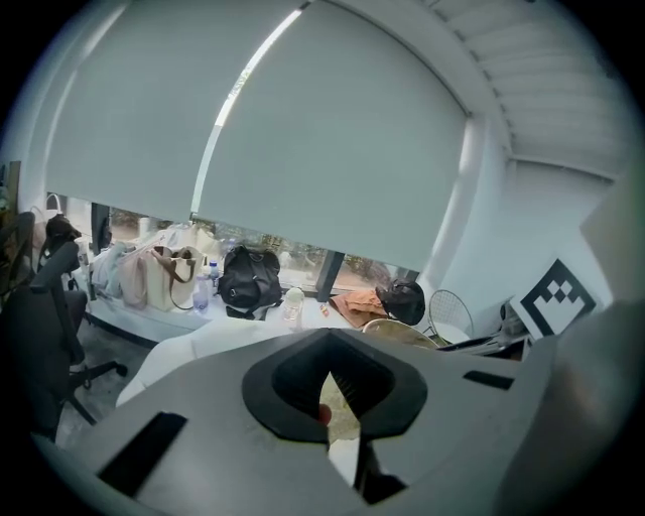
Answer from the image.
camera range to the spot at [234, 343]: 51.1 cm
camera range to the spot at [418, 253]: 115.7 cm
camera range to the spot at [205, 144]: 48.1 cm
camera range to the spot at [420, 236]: 109.9 cm
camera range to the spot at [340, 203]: 79.3 cm
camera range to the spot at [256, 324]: 60.5 cm
